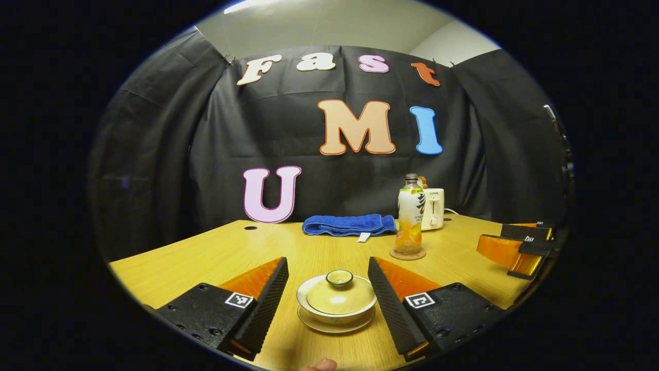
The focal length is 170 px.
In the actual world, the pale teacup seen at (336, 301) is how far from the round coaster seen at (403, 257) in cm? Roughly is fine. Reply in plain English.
Looks like 26 centimetres.
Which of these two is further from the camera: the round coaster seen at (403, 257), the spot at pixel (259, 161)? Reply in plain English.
The spot at pixel (259, 161) is more distant.
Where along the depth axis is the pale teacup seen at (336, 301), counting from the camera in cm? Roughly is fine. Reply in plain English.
About 12 centimetres from the camera.
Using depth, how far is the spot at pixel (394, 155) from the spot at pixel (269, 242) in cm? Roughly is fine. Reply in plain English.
Somewhere around 69 centimetres.
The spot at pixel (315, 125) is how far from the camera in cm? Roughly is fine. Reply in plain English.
That's 74 centimetres.
